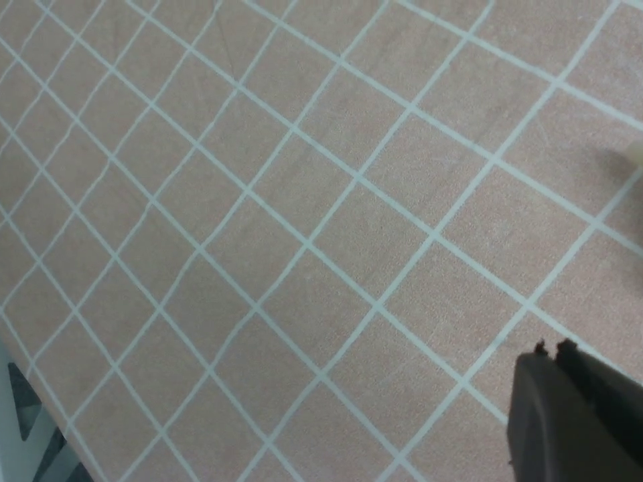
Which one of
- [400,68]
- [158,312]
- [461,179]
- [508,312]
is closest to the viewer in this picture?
[508,312]

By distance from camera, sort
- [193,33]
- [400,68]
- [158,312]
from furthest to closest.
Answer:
[193,33] → [158,312] → [400,68]

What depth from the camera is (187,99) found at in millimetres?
356

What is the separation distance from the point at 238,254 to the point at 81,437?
0.442ft

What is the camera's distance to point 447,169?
269mm

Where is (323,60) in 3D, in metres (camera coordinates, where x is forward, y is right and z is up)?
(0.317, 0.001, 0.093)

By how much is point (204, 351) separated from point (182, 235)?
0.218ft

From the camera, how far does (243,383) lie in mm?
290

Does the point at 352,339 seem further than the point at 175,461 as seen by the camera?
No

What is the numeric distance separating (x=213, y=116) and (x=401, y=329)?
0.543 ft

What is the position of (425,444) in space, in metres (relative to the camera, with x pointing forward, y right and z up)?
(0.243, 0.042, -0.082)

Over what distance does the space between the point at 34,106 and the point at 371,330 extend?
30.2 cm

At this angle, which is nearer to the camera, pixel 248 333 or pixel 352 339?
pixel 352 339

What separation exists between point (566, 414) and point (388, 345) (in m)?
0.17

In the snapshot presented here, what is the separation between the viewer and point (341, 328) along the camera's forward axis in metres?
0.27

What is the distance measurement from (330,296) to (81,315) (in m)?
0.16

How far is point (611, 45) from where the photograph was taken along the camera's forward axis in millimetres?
250

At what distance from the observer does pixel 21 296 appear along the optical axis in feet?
1.25

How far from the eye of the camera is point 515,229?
249mm

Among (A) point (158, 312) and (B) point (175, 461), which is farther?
(A) point (158, 312)

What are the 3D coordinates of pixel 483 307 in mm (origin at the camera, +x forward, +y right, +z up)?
(247, 66, -27)

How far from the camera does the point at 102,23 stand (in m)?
0.41

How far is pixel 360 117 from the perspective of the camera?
297 millimetres
